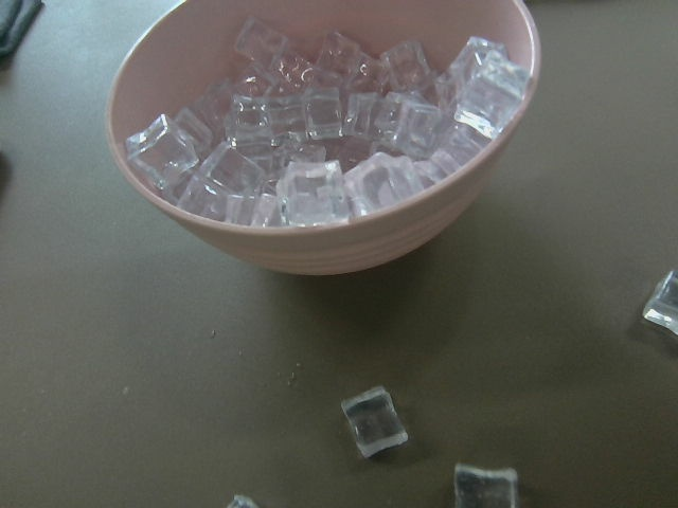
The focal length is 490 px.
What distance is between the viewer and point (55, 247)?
0.325m

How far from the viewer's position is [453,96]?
10.31 inches

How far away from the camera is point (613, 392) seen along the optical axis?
221 mm

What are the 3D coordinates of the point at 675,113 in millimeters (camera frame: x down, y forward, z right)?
(-88, 300, 206)

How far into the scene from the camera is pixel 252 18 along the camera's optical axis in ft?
0.924

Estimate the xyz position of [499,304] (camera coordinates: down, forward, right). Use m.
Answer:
(0.024, 0.253, 0.082)

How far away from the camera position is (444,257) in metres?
0.273

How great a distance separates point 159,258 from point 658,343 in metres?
0.274

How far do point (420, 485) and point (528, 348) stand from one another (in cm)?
8.2

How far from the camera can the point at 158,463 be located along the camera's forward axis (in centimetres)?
23.7

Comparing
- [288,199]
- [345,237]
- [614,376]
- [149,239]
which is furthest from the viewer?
[149,239]

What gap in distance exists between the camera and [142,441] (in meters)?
0.244

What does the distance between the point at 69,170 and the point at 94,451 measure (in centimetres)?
21.5

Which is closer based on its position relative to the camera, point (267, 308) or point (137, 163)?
point (137, 163)

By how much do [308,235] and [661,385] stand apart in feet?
0.571

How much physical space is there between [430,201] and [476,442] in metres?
0.115

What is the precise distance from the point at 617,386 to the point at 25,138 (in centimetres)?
44.3

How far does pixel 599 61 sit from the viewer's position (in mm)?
336

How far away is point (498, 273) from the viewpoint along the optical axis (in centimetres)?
26.3

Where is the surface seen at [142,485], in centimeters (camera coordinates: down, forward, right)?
(10.8, 23.2, -9.3)

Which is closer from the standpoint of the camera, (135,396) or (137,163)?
(137,163)

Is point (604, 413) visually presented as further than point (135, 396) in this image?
No

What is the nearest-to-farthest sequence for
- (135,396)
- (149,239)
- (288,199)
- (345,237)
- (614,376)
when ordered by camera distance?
(345,237)
(288,199)
(614,376)
(135,396)
(149,239)
